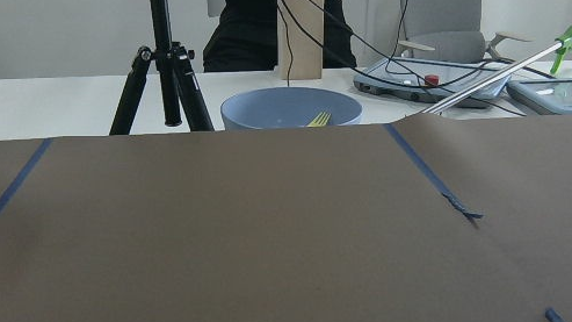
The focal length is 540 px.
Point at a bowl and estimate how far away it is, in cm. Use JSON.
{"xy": [275, 107], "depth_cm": 81.4}
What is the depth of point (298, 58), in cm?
120.1
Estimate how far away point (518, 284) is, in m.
0.377
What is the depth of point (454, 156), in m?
0.579
